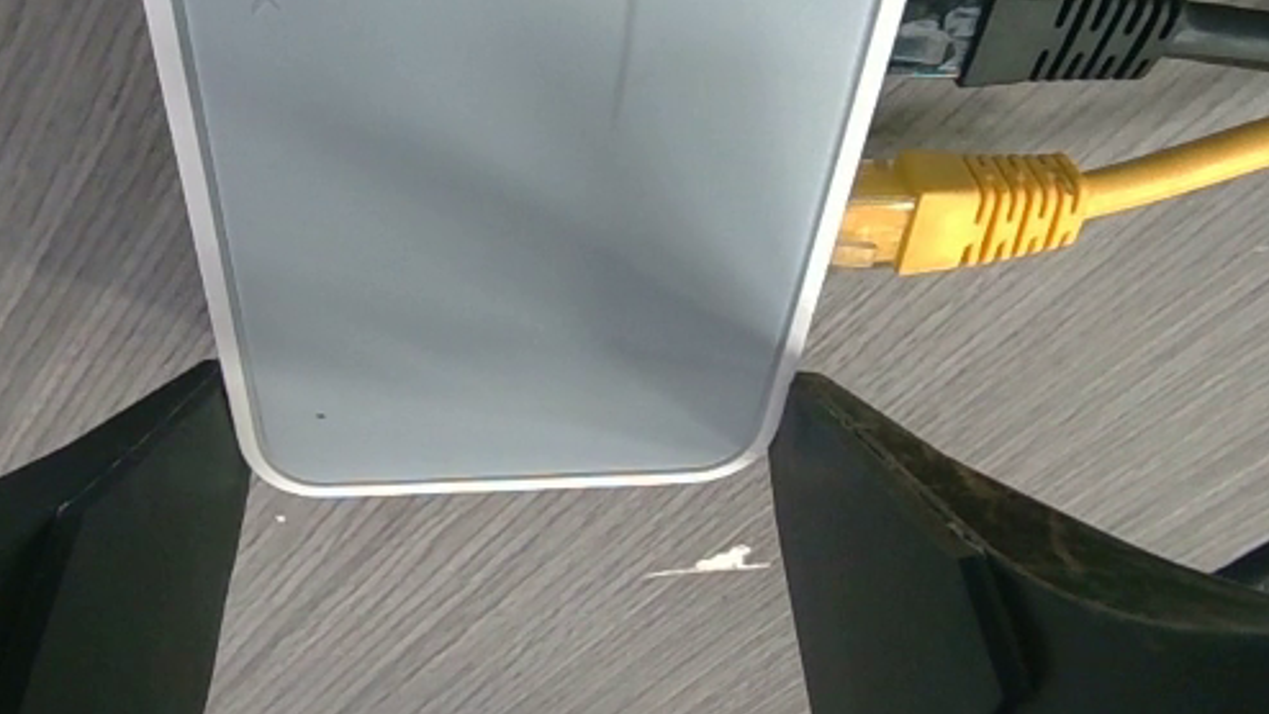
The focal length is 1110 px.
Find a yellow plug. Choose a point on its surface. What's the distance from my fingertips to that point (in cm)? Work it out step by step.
Where the fingertips would meet: at (499, 381), depth ~ 14.9 cm
Yellow plug: at (951, 209), depth ~ 12.7 cm
Forward = object depth - fingertip depth = 12.7 - 14.9 = -2.2 cm
Right of the fingertips ~ 5.2 cm
Down from the fingertips ~ -2.2 cm
Straight-line distance = sqrt(forward**2 + right**2 + down**2) = sqrt((-2.2)**2 + 5.2**2 + (-2.2)**2) = 6.1 cm
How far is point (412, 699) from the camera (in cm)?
23.4
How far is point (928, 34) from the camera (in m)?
0.115
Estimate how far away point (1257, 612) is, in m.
0.065
